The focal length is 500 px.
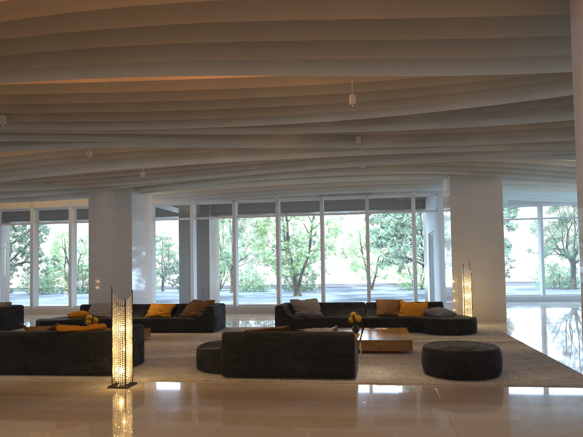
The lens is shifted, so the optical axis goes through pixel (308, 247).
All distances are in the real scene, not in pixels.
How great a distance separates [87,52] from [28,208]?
13.5m

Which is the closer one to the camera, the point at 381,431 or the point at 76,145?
the point at 381,431

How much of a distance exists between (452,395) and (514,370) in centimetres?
162

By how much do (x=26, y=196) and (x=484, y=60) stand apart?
1305 cm

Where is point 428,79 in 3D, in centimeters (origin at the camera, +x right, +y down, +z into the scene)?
(159, -223, 668)

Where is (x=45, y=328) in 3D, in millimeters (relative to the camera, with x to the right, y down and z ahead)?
(-3636, 1112, 6976)

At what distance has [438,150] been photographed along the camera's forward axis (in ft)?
31.2

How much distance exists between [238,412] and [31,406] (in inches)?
86.8

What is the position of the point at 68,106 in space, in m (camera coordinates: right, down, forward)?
(-3.45, -2.03, 7.26)

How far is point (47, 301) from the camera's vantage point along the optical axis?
16727 mm

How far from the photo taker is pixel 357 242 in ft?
50.6

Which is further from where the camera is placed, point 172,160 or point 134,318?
point 134,318

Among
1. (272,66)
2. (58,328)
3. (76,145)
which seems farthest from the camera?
(76,145)

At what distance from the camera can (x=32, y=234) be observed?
16.7 metres

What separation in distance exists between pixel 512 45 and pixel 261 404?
4594 mm

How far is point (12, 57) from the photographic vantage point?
5.46 metres

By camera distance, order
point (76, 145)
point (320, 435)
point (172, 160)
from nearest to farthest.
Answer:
point (320, 435)
point (76, 145)
point (172, 160)

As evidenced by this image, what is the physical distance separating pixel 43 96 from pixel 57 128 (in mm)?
559

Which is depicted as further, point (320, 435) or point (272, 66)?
point (272, 66)

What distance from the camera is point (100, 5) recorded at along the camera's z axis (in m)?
4.72

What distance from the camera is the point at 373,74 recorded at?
5.63 metres

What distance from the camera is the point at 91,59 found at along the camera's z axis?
5.36m

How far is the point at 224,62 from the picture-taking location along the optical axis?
18.2 feet
